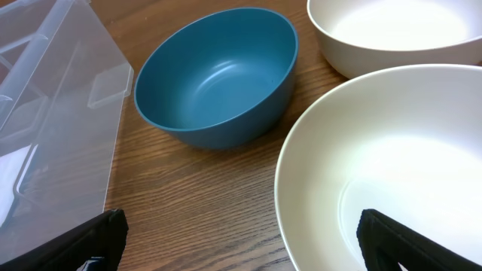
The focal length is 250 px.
How far must the fingertips go to be at the blue bowl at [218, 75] (inches)?
9.4
